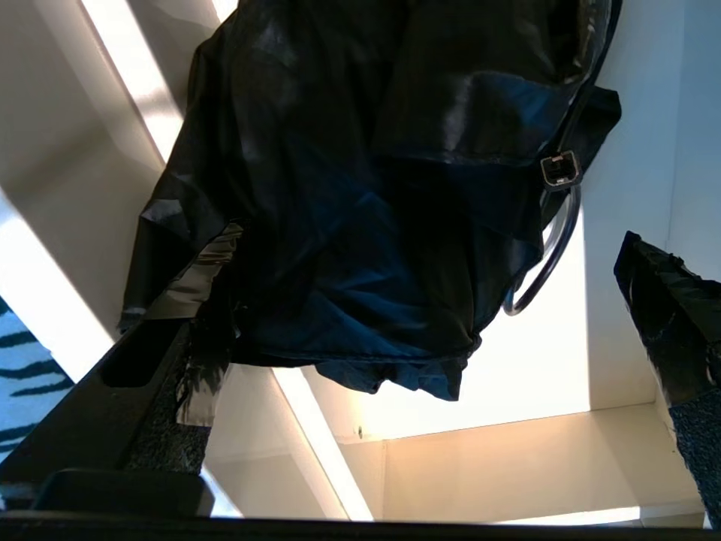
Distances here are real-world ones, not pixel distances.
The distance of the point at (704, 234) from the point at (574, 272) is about 6 centimetres.
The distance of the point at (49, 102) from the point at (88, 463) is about 9 centimetres.
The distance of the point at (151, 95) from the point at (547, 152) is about 12 centimetres.
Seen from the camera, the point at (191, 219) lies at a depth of 14 centimetres.
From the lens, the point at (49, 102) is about 12 centimetres away.
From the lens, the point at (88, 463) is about 6 centimetres away.
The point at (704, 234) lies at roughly 19 centimetres from the camera.
